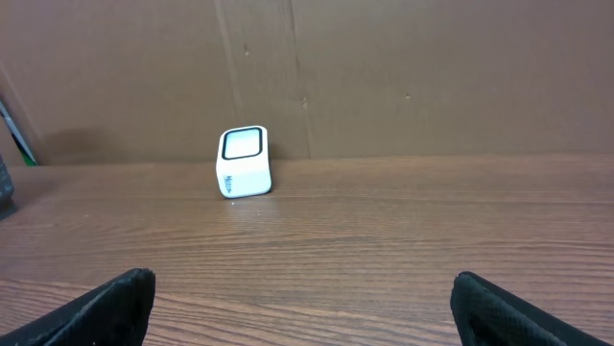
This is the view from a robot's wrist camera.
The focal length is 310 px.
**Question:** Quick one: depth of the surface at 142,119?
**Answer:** 28.6 inches.

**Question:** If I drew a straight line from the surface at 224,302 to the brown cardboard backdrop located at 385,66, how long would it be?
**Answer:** 17.5 inches.

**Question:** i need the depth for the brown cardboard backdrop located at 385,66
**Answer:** 21.3 inches.

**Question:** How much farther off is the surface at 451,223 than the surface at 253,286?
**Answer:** 2.2 inches.

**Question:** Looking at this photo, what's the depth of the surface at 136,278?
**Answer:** 3.4 inches.

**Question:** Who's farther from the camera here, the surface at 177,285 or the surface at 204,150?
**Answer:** The surface at 204,150.

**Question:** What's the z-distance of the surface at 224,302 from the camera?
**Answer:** 13.1 inches.

